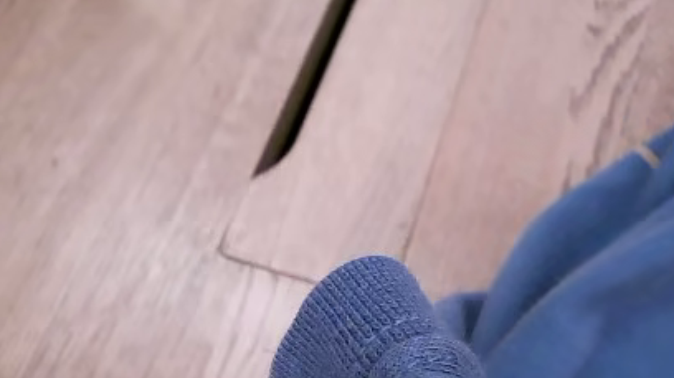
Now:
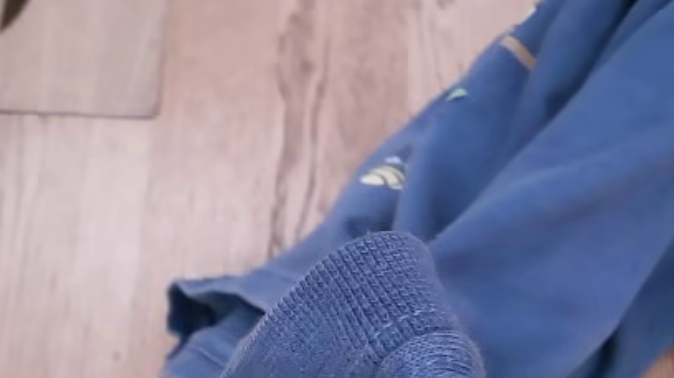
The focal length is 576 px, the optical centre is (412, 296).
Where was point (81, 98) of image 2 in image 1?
[317, 264]
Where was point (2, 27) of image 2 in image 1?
[256, 173]
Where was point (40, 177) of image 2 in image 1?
[254, 339]
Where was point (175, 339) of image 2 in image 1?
out of view
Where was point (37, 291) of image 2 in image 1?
out of view
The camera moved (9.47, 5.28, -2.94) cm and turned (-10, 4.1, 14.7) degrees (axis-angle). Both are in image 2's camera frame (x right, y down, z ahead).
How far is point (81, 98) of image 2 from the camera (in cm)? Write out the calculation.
Same point in image 1: (317, 264)
Lens distortion: small
With the camera's turn undone = (317, 264) rotated by (10, -4.1, -14.7) degrees = (254, 193)
Disparity in x = 254 − 81 = 173 px
Pixels from centre = 254 − 412 = -158 px
Depth = (focal length × move right − pixels from centre × move ahead) / disparity = (576 × 9.47 − (-158) × (-2.94)) / 173 = (5454.72 − 464.52) / 173 = 4990.2 / 173 = 28.8 cm
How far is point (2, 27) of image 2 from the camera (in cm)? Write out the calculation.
Same point in image 1: (256, 173)
Lens distortion: small
With the camera's turn undone = (256, 173) rotated by (10, -4.1, -14.7) degrees = (160, 113)
Disparity in x = 160 − 2 = 158 px
Pixels from centre = 160 − 412 = -252 px
Depth = (focal length × move right − pixels from centre × move ahead) / disparity = (576 × 9.47 − (-252) × (-2.94)) / 158 = (5454.72 − 740.88) / 158 = 4713.84 / 158 = 29.8 cm
